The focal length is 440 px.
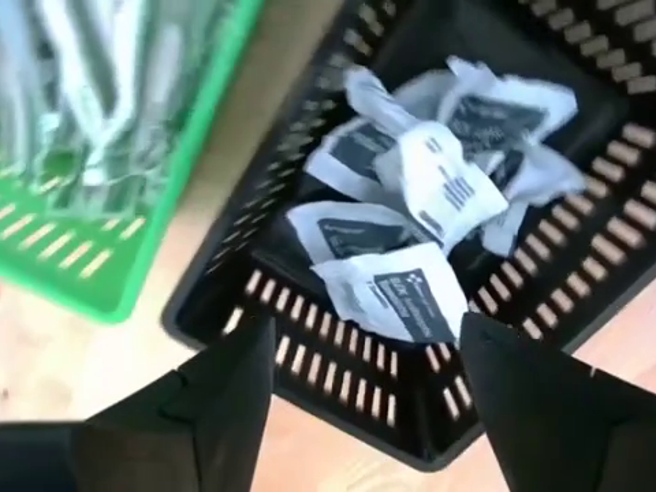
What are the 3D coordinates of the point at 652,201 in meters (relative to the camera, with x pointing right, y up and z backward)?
(0.096, 0.013, -0.131)

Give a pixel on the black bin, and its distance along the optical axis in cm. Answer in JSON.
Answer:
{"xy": [649, 178], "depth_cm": 13.5}

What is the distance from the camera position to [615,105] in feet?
0.493

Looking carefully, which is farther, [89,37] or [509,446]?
[89,37]

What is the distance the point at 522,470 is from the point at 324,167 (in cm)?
11.2

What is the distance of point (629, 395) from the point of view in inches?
2.53

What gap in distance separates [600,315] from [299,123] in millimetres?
105

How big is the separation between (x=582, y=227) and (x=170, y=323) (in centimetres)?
14.0

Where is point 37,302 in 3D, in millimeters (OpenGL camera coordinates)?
(-136, -26, -204)

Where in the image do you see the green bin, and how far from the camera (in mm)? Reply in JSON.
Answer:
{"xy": [63, 151], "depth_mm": 147}

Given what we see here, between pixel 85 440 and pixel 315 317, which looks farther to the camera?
pixel 315 317

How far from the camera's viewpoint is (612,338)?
0.623 feet

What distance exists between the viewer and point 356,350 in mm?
178

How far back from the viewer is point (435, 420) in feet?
0.534

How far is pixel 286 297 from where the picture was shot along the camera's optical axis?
17.9 centimetres

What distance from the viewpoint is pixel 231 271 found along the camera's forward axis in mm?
170

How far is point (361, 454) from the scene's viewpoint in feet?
0.750

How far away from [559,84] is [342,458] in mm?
199

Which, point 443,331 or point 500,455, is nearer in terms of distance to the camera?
point 500,455
